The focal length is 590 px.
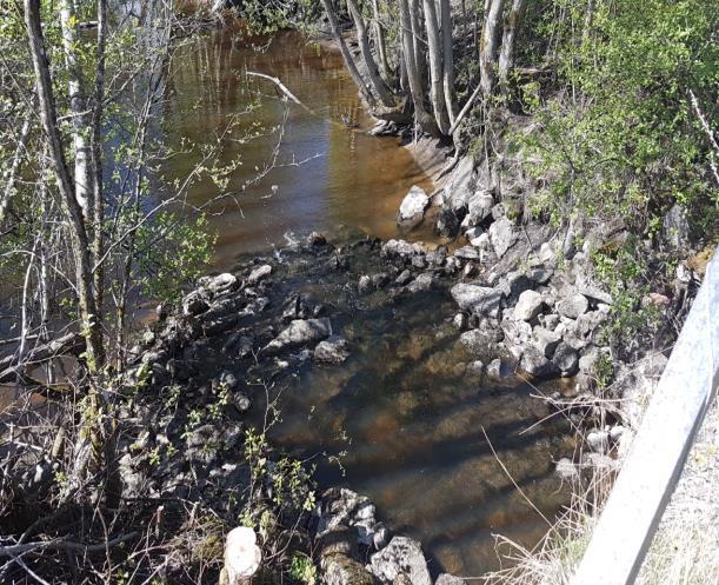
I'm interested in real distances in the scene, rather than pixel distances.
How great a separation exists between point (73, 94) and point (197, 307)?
4236mm

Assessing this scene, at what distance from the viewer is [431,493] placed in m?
6.36

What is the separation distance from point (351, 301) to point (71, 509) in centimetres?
556

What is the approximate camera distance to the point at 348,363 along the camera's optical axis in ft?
27.2

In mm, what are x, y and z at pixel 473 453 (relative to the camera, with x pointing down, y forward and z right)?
(1874, 6828, 1327)

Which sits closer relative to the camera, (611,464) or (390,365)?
(611,464)

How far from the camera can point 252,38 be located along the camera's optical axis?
88.6 ft

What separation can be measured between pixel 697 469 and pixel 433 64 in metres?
9.66

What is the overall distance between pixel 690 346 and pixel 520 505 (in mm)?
5024

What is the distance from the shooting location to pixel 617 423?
22.5 feet

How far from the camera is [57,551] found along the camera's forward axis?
435 cm

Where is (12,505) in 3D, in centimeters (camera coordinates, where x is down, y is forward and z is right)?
(159, 438, -259)

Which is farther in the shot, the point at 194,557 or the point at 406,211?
the point at 406,211

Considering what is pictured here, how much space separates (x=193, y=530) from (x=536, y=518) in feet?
11.2

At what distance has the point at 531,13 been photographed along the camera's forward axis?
38.5ft

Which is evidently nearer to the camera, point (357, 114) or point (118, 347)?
point (118, 347)

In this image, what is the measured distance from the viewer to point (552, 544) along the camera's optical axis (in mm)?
5320

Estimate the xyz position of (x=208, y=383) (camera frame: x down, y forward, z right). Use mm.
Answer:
(1213, 7867, -2017)

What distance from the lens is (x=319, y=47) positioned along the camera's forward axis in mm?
23812

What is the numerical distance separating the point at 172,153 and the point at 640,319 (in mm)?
6032

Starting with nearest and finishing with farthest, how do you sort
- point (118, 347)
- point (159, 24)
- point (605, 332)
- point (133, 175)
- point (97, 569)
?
point (97, 569) → point (118, 347) → point (159, 24) → point (605, 332) → point (133, 175)

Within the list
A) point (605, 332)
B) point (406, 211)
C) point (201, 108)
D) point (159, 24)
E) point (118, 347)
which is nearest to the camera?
point (118, 347)

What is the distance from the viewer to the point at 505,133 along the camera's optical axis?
35.3ft
